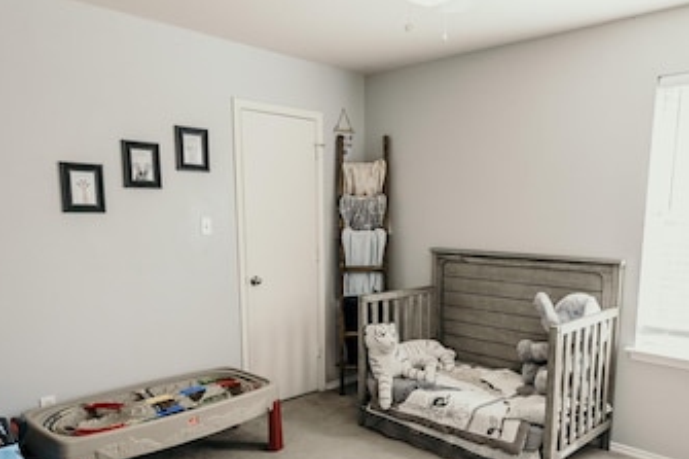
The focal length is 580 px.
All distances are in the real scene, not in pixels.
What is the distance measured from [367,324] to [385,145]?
1441 millimetres

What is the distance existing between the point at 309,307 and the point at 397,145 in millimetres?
1358

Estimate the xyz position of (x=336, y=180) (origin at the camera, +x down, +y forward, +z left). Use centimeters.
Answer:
(-34, 442, 4)

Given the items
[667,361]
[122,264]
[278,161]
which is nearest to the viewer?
[667,361]

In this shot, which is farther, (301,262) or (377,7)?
(301,262)

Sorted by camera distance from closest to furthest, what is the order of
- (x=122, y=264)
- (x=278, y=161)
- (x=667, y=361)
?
(x=667, y=361), (x=122, y=264), (x=278, y=161)

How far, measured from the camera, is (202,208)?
373 cm

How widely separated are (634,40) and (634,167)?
66 cm

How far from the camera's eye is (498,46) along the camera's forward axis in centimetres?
369

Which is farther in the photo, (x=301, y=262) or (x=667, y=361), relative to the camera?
(x=301, y=262)

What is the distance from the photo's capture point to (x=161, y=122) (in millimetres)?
3568

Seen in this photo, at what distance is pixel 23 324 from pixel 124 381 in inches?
24.7

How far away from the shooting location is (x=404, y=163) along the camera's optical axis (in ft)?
14.2

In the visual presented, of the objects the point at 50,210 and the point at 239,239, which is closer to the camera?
the point at 50,210

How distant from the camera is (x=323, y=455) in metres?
3.19

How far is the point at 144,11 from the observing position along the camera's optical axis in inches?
132

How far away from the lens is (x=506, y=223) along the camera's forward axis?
3.67 m

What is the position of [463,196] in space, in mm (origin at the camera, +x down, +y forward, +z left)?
(-208, 3925, -815)

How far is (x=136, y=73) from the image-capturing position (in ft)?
11.4

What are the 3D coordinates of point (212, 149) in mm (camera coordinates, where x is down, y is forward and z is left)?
(-466, 3777, 783)

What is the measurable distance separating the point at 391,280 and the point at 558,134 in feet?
5.53

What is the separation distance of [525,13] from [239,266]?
7.39 feet

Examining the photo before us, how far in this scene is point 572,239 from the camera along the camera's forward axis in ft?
10.9
